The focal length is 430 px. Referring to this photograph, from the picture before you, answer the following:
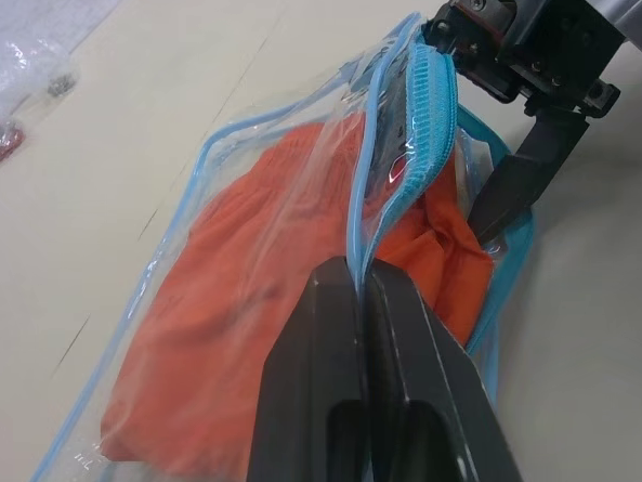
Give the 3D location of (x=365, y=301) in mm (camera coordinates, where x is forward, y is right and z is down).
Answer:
(78, 8, 11)

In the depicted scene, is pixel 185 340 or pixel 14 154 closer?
pixel 185 340

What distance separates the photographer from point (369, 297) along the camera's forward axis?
0.077m

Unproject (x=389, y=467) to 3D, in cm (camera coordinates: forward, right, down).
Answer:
(6.2, 1.0, 3.3)

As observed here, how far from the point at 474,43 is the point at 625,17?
0.046 meters

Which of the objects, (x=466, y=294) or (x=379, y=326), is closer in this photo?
(x=379, y=326)

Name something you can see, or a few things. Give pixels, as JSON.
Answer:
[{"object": "clear plastic pouch", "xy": [249, 299]}]

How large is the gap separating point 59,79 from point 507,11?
0.506 meters

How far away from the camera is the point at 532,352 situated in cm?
17.8

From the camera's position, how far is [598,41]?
147 millimetres

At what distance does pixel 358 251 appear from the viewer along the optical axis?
0.088m

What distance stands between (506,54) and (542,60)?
0.013 m

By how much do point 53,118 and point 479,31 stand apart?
0.446 meters

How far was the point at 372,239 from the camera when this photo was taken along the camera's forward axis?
0.296ft

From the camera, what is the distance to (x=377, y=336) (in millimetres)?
69

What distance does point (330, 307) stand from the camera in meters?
0.070

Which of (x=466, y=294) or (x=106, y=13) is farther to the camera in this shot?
(x=106, y=13)

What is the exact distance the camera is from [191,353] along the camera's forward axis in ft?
0.550
